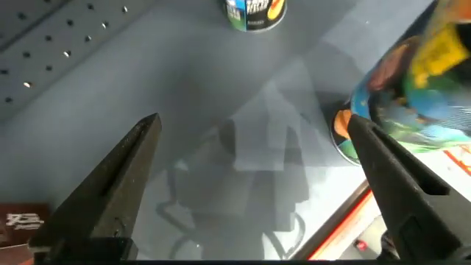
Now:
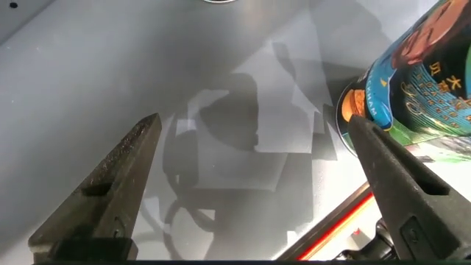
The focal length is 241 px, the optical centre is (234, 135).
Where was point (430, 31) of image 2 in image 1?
[385, 69]
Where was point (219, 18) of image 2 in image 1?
[230, 60]
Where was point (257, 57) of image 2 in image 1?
[263, 90]
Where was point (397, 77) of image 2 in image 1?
[372, 99]
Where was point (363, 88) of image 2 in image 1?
[349, 108]
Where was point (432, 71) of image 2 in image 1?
[390, 94]
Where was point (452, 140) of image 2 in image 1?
[411, 136]
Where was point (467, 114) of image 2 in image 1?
[415, 117]
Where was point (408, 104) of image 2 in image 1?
[380, 115]
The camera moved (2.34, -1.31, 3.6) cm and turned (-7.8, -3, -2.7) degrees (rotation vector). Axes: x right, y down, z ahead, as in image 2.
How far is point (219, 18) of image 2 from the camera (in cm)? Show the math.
Match in image 1: (230, 60)
Lens distortion: small
With the camera's turn undone = (230, 60) rotated by (7.8, 3, 2.7) degrees = (247, 22)
Disparity in x = 247 − 219 = 28 px
Pixels from centre = 247 − 234 = 13 px
Depth = (focal length × move right − pixels from centre × move ahead) / disparity = (241 × 2.34 − 13 × 3.6) / 28 = (563.94 − 46.8) / 28 = 517.14 / 28 = 18.5 cm
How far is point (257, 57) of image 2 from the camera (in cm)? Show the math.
Match in image 1: (263, 90)
Lens distortion: small
With the camera's turn undone = (263, 90) rotated by (7.8, 3, 2.7) degrees = (280, 56)
Disparity in x = 280 − 257 = 23 px
Pixels from centre = 280 − 234 = 46 px
Depth = (focal length × move right − pixels from centre × move ahead) / disparity = (241 × 2.34 − 46 × 3.6) / 23 = (563.94 − 165.6) / 23 = 398.34 / 23 = 17.3 cm
